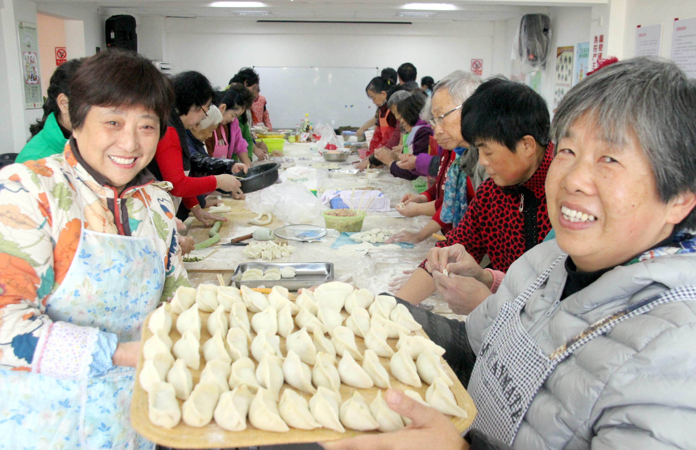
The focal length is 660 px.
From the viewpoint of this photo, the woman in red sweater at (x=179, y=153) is 108.1 in away.
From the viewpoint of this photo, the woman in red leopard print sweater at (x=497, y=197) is 82.7 in away.
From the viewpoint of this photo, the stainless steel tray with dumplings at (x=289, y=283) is 86.5 in away.
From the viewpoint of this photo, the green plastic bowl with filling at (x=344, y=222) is 113.0 in away.
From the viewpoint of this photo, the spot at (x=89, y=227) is 59.6 in away.
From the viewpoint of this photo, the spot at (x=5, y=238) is 54.6 in away.
